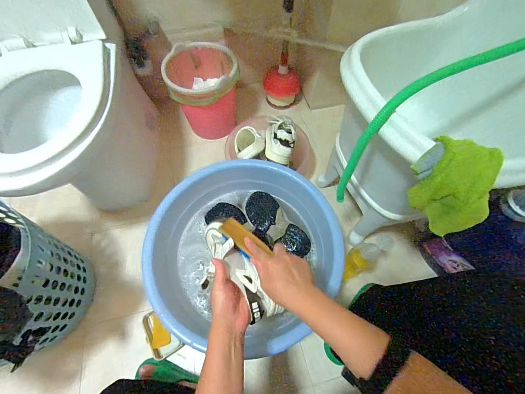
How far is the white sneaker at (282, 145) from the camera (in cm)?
75.5
